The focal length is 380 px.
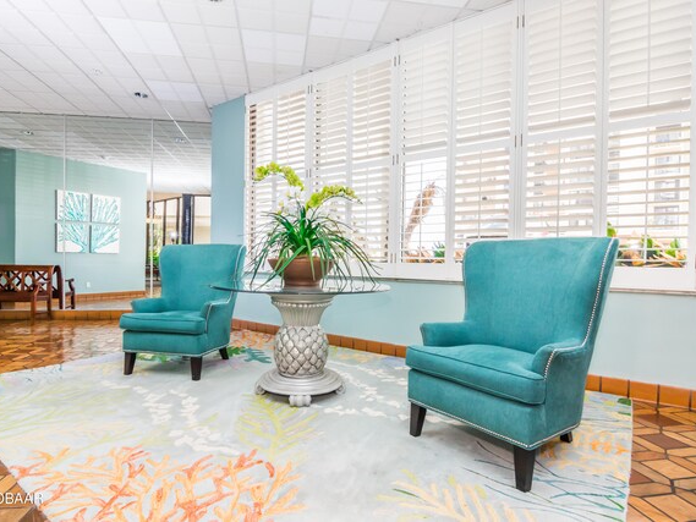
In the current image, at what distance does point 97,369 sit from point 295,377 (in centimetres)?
166

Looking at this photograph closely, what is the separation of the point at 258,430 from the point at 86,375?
1.65 m

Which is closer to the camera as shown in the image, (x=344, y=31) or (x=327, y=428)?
(x=327, y=428)

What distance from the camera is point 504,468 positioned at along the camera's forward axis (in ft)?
5.24

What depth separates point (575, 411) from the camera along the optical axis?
63.6 inches

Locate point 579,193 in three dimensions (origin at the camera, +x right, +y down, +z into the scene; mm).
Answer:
(1540, -449, 2610)

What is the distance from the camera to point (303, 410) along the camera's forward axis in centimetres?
217

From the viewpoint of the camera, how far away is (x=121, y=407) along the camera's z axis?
2.13 m

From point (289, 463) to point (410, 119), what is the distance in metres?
2.85

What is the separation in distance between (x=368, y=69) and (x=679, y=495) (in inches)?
142

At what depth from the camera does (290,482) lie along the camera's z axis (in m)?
1.45

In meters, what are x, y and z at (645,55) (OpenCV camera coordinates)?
(1.83, -1.27, 2.43)

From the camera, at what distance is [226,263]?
3081 millimetres

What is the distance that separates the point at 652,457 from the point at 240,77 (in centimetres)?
457

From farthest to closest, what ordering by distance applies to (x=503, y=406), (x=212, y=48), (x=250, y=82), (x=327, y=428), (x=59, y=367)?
1. (x=250, y=82)
2. (x=212, y=48)
3. (x=59, y=367)
4. (x=327, y=428)
5. (x=503, y=406)

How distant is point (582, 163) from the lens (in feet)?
8.56

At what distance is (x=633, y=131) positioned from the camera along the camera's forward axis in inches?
97.3

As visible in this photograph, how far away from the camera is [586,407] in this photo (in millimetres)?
2307

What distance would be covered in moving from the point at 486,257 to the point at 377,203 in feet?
5.22

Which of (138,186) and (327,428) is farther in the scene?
(138,186)

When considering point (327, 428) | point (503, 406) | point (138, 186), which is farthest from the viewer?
point (138, 186)

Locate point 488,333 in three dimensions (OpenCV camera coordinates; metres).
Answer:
(0.74, 0.38, 2.04)

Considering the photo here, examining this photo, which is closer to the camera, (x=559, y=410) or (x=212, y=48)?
(x=559, y=410)
